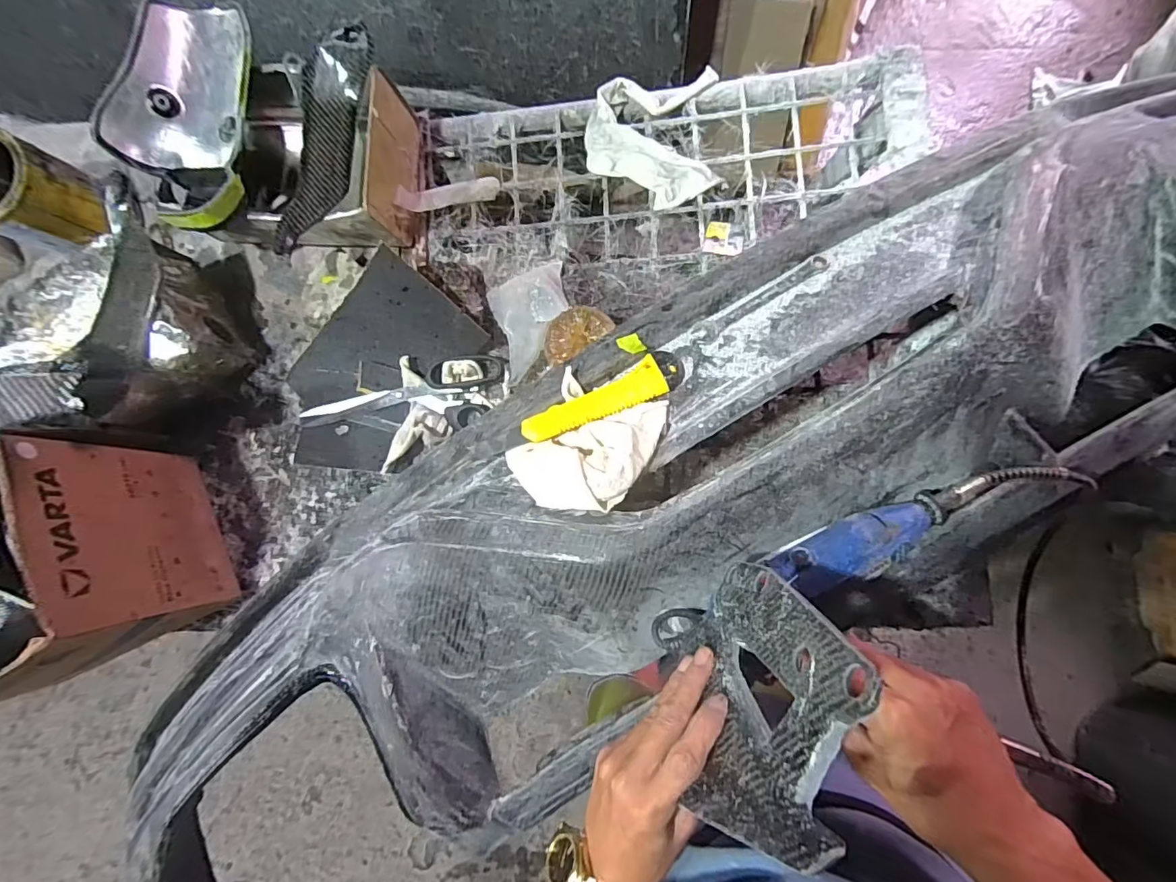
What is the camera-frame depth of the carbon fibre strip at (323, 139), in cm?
53.0
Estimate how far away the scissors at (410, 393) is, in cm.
60.8
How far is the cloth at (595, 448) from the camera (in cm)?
43.3
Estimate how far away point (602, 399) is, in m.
0.444
